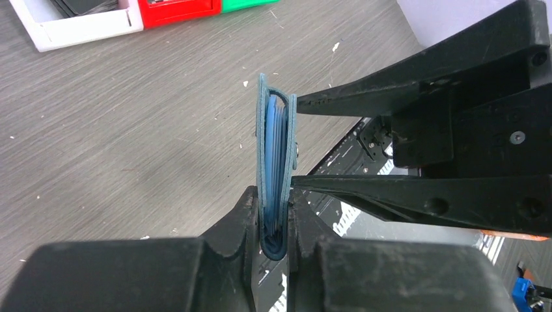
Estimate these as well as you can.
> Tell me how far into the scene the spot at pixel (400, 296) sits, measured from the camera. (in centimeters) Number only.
3.0
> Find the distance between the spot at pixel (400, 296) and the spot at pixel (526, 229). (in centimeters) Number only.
11.1
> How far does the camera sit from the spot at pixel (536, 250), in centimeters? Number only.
295.9
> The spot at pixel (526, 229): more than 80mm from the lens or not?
yes
